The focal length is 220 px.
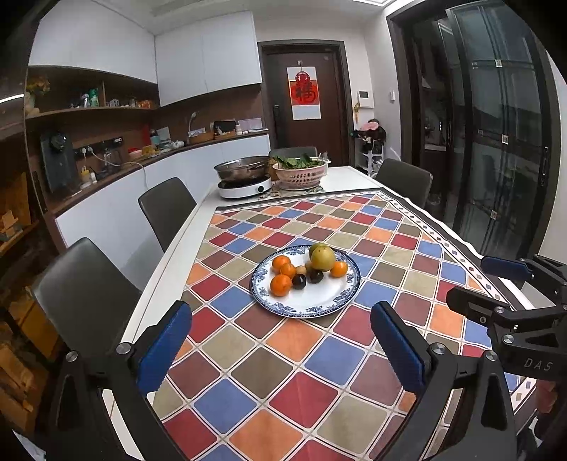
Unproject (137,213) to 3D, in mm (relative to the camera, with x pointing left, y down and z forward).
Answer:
(884, -171, 1124)

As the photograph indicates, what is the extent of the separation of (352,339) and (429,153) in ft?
7.387

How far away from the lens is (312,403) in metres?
0.223

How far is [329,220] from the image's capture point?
66.0 centimetres

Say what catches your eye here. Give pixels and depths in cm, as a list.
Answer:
- large green-yellow fruit (322,257): 40.3 cm
- induction cooker (245,186): 88.4 cm
- blue-rimmed white plate (319,301): 37.8 cm

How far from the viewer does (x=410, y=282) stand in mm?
383

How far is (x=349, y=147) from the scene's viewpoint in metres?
2.285

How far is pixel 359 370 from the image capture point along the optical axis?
25.4 cm

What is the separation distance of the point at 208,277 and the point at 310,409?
1.184 feet

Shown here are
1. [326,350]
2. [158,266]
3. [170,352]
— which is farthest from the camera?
[158,266]

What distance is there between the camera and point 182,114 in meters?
1.879

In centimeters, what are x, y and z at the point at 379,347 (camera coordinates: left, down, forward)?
(-15.0, 16.2, 28.0)

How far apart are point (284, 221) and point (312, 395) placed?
0.531 meters

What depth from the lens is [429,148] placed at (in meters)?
1.715

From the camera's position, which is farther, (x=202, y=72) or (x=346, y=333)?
(x=202, y=72)

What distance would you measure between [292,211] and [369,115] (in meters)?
2.121

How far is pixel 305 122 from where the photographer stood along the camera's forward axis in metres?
2.250

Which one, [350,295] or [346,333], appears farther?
[350,295]
